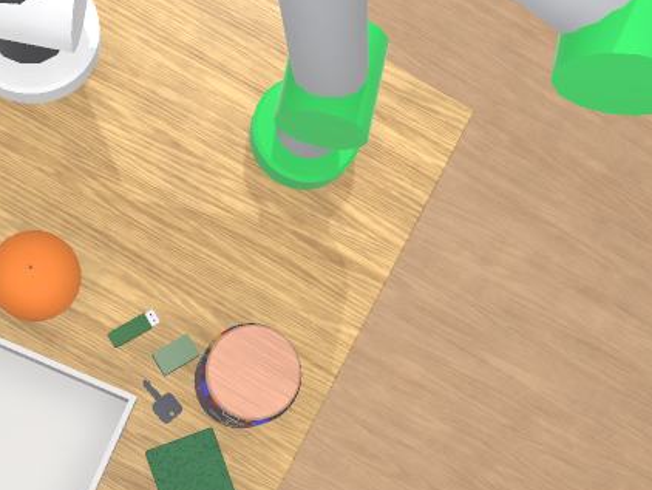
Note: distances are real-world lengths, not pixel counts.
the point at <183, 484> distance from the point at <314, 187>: 310 millimeters
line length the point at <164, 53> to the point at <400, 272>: 854 millimeters
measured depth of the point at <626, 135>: 1910 millimeters
